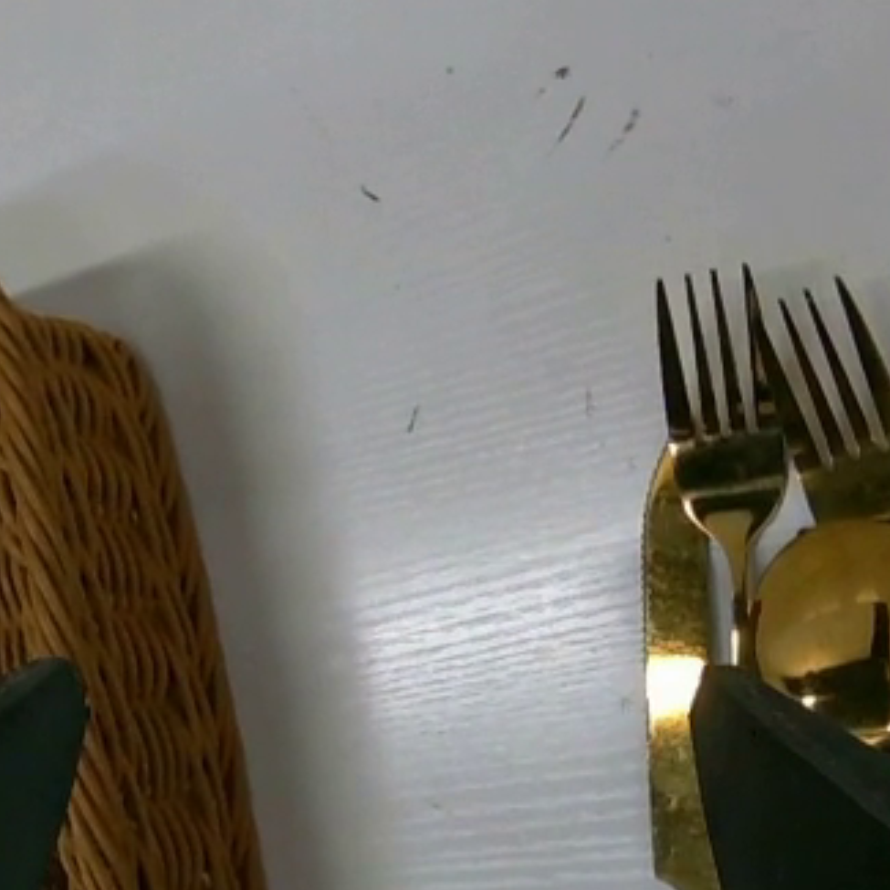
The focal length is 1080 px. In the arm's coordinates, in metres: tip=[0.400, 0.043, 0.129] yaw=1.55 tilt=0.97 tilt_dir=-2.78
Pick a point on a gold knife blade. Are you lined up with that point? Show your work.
Gold knife blade: pixel (677, 554)
Spot straight below the gripper: (638, 632)
Offset right in the picture ≈ 0.010 m
Offset up in the picture ≈ 0.018 m
Picture right, in the arm's axes = (cos(yaw), sin(yaw)) = (cos(1.55), sin(1.55)) = (0.021, 1.000)
Picture up, in the arm's axes = (-sin(yaw), cos(yaw)) = (-1.000, 0.021)
Move = offset right × picture right + offset up × picture up = 0.010 × (0.021, 1.000) + 0.018 × (-1.000, 0.021) = (-0.018, 0.010) m
Target = tip + move = (0.400, 0.043) + (-0.018, 0.010) = (0.382, 0.053) m
Distance to move = √((-0.018)² + 0.010²) = 0.021 m
Lined up (within 0.02 m)? 0.021 ≥ 0.02, so no
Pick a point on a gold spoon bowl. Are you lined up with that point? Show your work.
Gold spoon bowl: pixel (858, 609)
Spot straight below the gripper: (638, 632)
Offset right in the picture ≈ 0.048 m
Offset up in the picture ≈ 0.007 m
Picture right, in the arm's axes = (cos(yaw), sin(yaw)) = (cos(1.55), sin(1.55)) = (0.021, 1.000)
Picture up, in the arm's axes = (-sin(yaw), cos(yaw)) = (-1.000, 0.021)
Move = offset right × picture right + offset up × picture up = 0.048 × (0.021, 1.000) + 0.007 × (-1.000, 0.021) = (-0.006, 0.048) m
Target = tip + move = (0.400, 0.043) + (-0.006, 0.048) = (0.394, 0.091) m
Distance to move = √((-0.006)² + 0.048²) = 0.048 m
Lined up (within 0.02 m)? 0.048 ≥ 0.02, so no
